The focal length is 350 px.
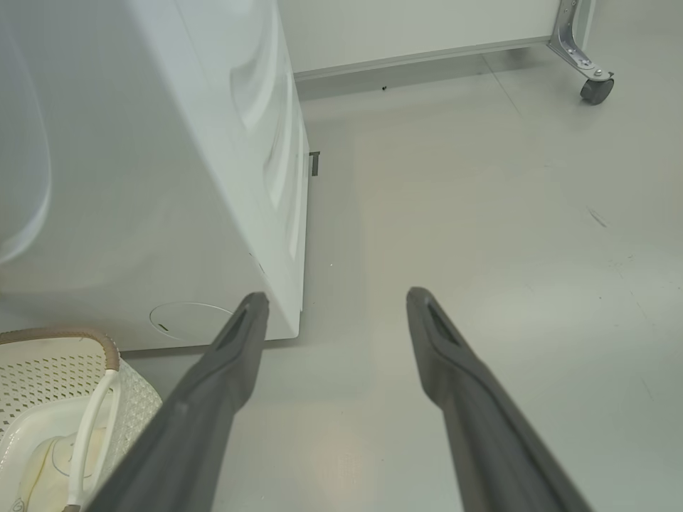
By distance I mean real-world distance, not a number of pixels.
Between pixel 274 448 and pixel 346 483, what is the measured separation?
0.090m

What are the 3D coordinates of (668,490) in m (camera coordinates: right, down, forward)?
(0.324, 0.233, 0.334)

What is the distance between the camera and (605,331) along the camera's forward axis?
1.438 feet

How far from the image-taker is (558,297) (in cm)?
47.4

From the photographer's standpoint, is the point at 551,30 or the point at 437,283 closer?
the point at 437,283

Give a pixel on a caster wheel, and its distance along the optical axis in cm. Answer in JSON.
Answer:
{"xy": [596, 89], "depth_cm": 70.4}

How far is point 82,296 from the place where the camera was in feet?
1.159

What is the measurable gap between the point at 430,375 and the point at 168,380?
0.466 m

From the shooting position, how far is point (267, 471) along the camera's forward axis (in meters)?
0.385

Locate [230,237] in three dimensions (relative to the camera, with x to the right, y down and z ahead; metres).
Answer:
(-0.092, -0.015, 0.290)

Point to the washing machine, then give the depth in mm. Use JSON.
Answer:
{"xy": [168, 142], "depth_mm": 217}

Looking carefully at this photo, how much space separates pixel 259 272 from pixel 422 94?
0.694m

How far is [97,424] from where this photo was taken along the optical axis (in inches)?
12.59

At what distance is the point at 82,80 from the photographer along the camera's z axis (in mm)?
184

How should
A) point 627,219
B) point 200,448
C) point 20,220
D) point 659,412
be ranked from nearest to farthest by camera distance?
1. point 200,448
2. point 20,220
3. point 659,412
4. point 627,219

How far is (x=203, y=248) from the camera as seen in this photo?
0.300m

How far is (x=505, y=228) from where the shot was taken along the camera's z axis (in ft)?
1.830

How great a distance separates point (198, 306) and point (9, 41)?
0.268m

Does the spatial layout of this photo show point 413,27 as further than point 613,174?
Yes
